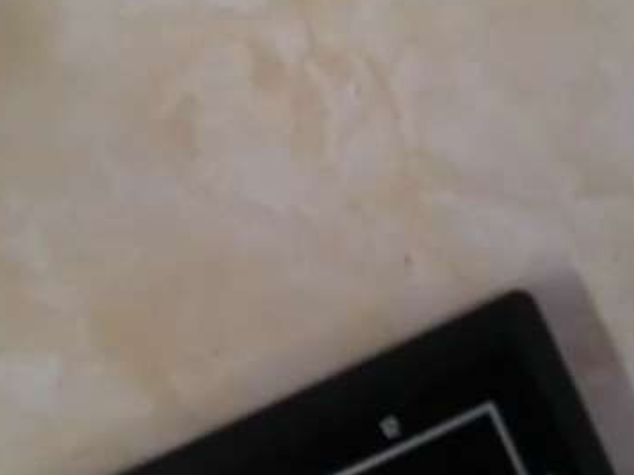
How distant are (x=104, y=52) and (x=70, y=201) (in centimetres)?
2.9

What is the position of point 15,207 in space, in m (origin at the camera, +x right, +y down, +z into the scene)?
(-0.056, -0.006, 0.163)

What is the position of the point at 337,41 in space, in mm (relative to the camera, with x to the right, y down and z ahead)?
(4, -36, 165)

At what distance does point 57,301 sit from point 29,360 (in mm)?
12

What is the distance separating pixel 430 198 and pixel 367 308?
0.074 ft

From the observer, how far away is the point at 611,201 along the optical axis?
0.526ft

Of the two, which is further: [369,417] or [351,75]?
[351,75]

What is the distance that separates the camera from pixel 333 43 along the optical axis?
16.5 centimetres

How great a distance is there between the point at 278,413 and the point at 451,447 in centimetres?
2.8

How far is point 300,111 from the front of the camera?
0.536 ft

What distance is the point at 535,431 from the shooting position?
14.1 cm

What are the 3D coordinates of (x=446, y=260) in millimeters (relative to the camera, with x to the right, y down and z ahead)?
(23, 4, 160)

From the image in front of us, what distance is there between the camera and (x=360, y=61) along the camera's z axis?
16.4 cm

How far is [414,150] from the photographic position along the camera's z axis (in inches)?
6.38

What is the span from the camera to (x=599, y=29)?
164 mm

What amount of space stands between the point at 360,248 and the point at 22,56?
73 millimetres

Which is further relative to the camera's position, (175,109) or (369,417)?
(175,109)

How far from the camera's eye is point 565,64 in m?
0.163

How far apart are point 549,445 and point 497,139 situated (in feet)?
0.182

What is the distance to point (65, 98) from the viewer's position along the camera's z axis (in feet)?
0.541
